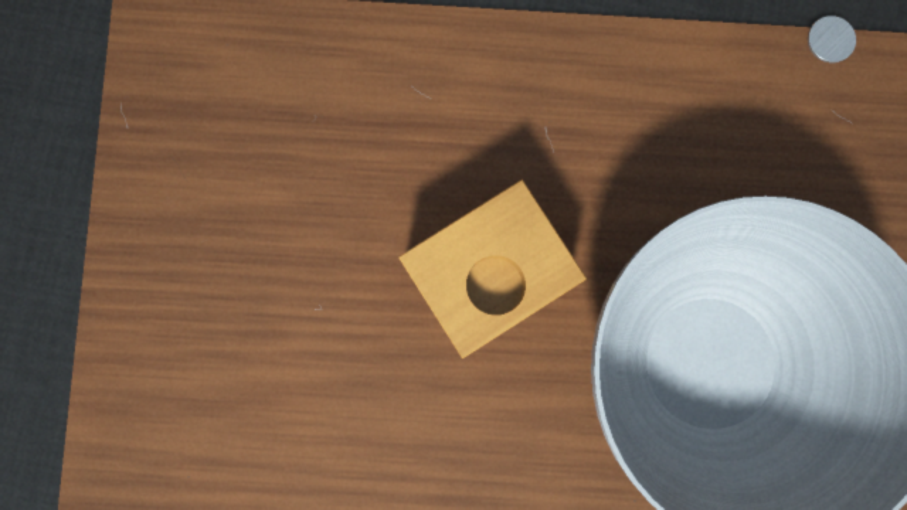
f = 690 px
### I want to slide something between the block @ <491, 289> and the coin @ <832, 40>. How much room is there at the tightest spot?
171mm

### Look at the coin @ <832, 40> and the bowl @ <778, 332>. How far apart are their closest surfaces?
108mm

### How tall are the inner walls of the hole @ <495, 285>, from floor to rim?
12mm

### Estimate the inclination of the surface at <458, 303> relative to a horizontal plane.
0°

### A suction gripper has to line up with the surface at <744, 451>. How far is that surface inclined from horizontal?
43°

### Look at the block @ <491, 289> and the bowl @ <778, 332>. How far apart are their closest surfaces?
11mm

